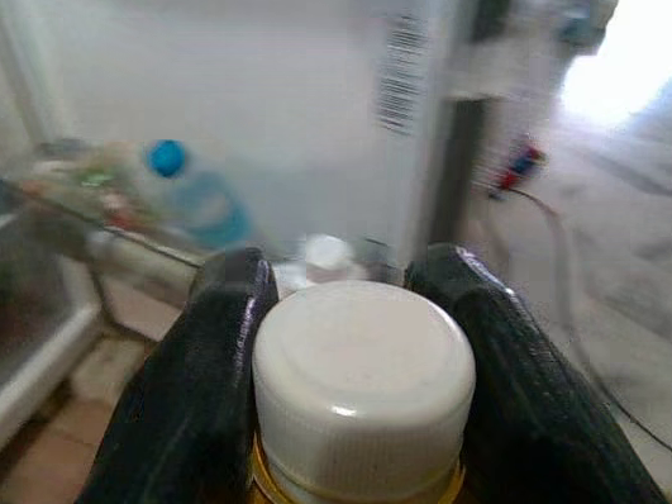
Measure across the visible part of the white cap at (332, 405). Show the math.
Actual size ~ 2.5 cm
Endpoints: (257, 405), (468, 405)
Apparent size = 468 - 257 = 211 px
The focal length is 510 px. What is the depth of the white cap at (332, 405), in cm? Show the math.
Distance from the camera = focal length * actual size / apparent size = 510 * 2.5 / 211 = 6.0 cm
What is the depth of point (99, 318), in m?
0.929
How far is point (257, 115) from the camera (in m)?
0.471
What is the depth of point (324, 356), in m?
0.063
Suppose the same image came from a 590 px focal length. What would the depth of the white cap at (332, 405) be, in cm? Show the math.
Distance from the camera = focal length * actual size / apparent size = 590 * 2.5 / 211 = 7.0 cm
